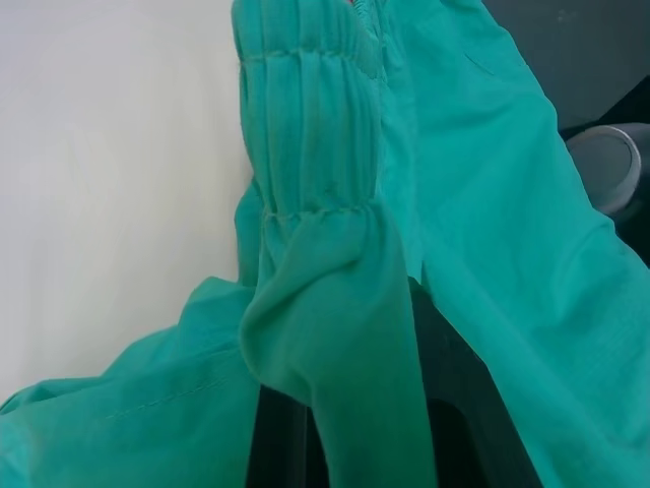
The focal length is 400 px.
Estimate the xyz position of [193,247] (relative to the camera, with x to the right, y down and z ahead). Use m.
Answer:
(-0.066, 0.001, 0.200)

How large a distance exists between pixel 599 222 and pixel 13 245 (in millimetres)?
269

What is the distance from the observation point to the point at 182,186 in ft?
0.707

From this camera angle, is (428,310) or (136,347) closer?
(428,310)

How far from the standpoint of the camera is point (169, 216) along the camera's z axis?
20.8 centimetres

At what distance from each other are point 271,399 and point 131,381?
3.95 inches

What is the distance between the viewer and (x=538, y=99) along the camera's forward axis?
17.4cm

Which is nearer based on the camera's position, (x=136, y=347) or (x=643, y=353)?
(x=643, y=353)

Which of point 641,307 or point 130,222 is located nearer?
point 641,307

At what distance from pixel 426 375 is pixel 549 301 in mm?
85

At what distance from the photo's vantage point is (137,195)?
0.214 metres

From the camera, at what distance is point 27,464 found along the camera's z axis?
0.134 metres

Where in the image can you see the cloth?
(335, 306)

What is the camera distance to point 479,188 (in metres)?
0.143

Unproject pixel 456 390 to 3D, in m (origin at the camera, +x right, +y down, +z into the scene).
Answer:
(0.020, 0.022, 0.061)

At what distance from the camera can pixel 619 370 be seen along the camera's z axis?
115 millimetres

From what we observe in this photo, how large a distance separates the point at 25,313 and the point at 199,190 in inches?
3.96

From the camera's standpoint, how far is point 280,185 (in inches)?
2.58
